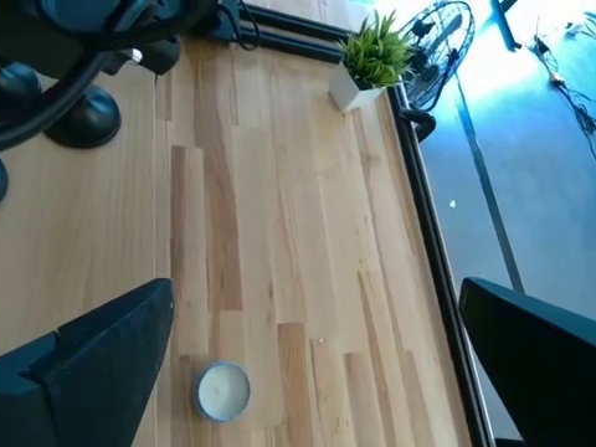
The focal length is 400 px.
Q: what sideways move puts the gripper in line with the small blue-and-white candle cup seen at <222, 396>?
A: Seen from the wrist camera, the small blue-and-white candle cup seen at <222, 396> is offset from the fingertips by 8.1 cm to the left.
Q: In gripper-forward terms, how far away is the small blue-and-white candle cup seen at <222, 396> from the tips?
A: In the pointing direction, the distance still to close between the jaws and the small blue-and-white candle cup seen at <222, 396> is 24.7 cm.
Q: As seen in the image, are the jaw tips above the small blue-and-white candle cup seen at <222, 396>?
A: Yes.
